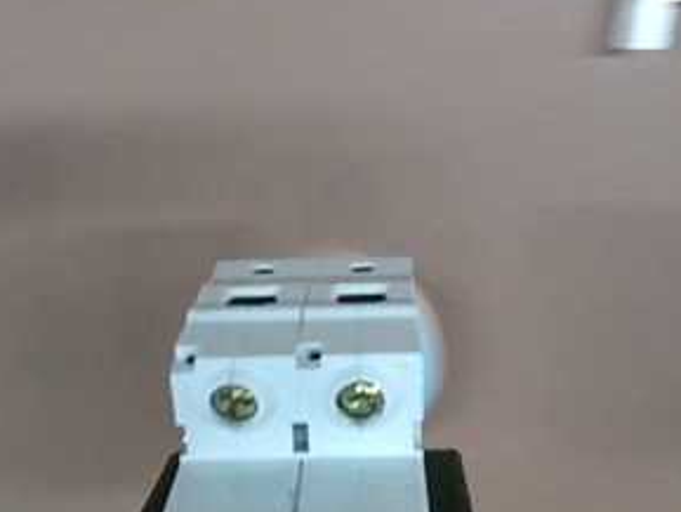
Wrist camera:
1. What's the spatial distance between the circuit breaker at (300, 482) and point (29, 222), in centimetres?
19.7 cm
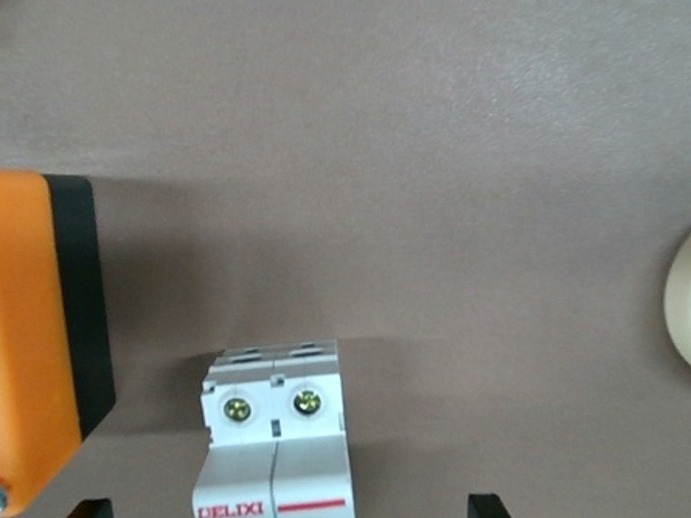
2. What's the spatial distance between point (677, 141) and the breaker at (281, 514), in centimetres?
15.9 cm
